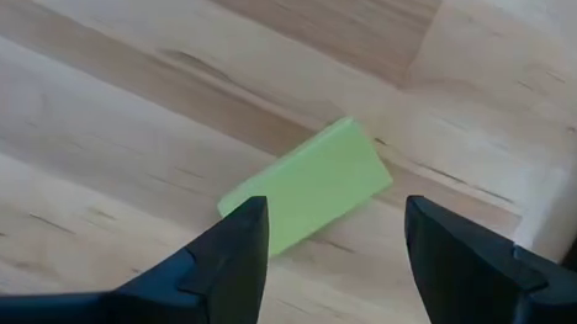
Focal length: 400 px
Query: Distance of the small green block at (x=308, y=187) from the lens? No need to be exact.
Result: Estimated at 15 cm.
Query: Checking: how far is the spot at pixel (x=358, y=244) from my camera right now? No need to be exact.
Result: Roughly 17 cm.
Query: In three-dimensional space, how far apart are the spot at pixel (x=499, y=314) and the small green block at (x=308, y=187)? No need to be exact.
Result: Somewhere around 9 cm.
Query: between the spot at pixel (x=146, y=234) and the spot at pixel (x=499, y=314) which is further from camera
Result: The more distant is the spot at pixel (x=146, y=234).
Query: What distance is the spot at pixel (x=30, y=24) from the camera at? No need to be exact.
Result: 15 cm, roughly.
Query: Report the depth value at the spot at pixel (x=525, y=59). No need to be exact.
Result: Depth: 15 cm.
